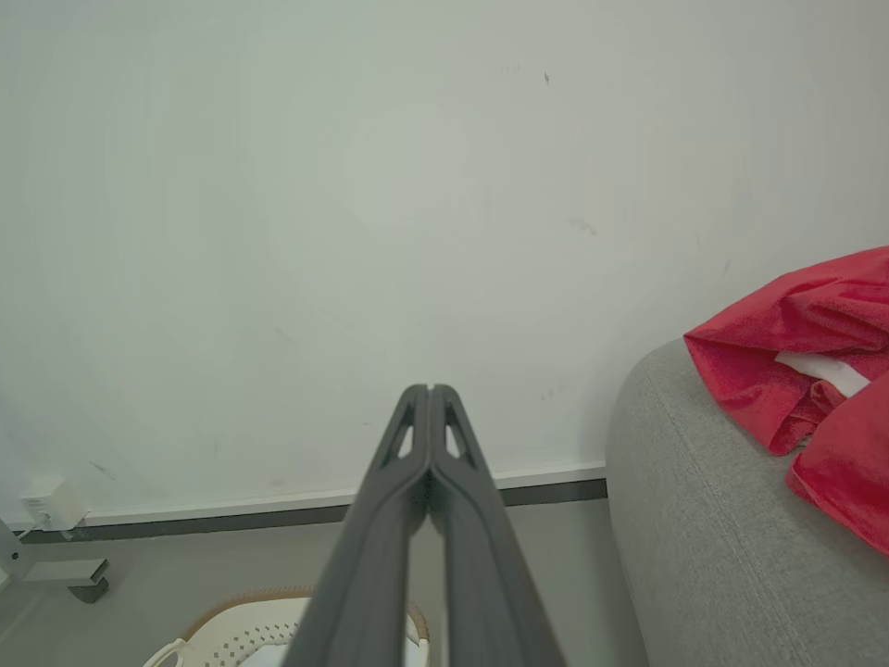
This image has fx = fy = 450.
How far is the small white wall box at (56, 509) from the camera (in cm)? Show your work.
Actual span ≈ 11.6 cm
Edge pixels: (37, 479), (69, 529)
Span in pixels = √((69 - 37)² + (529 - 479)²) = 59 px
Distance = focal length · actual span / span in pixels = 450 · 11.6 / 59 = 88.5 cm
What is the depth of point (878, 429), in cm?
21.5
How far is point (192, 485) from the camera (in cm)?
82.7
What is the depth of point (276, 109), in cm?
51.0
